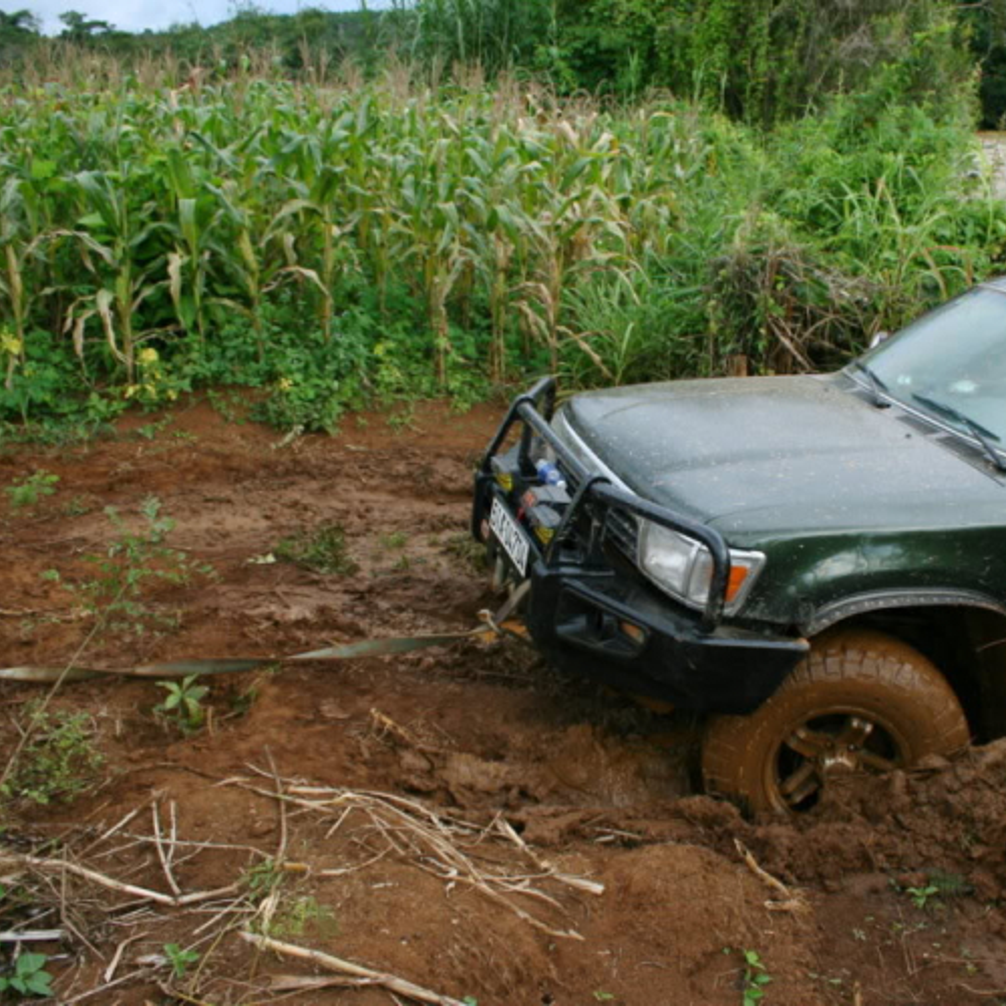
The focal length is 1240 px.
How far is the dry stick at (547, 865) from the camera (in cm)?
347.8
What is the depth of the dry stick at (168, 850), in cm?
327.5
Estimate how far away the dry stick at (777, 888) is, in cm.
352.3
